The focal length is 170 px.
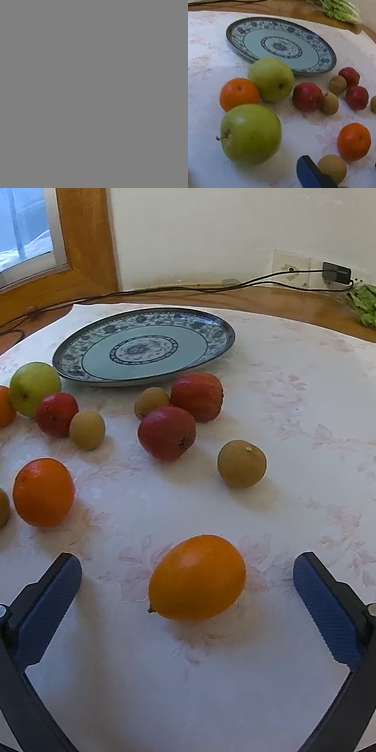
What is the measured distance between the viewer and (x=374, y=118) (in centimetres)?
21.1

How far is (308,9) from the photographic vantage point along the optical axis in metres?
0.553

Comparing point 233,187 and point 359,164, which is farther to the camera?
point 359,164

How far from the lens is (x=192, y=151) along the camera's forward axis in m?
0.113

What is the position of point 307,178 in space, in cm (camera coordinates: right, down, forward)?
(1.8, 5.1, 9.5)

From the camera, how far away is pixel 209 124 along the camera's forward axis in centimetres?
13.4

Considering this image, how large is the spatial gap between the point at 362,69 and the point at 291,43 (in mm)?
151

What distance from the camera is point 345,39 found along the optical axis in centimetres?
39.6

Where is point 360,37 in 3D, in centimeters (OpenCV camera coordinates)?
(25.5, -17.8, 46.4)

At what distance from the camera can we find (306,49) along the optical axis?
0.902 ft

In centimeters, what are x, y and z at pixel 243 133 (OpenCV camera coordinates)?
(-2.4, 2.5, 10.1)

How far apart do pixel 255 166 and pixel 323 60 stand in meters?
0.191

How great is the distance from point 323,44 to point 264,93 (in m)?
0.183

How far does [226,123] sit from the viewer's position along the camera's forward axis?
0.354 feet

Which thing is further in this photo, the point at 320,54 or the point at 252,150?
the point at 320,54

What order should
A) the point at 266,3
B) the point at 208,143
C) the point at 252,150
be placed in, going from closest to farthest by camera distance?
the point at 252,150, the point at 208,143, the point at 266,3

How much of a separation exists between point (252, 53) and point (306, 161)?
0.165m

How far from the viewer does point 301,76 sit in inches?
8.69

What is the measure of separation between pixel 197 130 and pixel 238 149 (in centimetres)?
5.2

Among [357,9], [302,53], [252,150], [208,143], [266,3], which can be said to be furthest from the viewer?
[357,9]

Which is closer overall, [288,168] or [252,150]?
[252,150]

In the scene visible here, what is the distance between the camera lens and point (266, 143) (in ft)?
0.345

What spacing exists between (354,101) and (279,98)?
0.103 metres
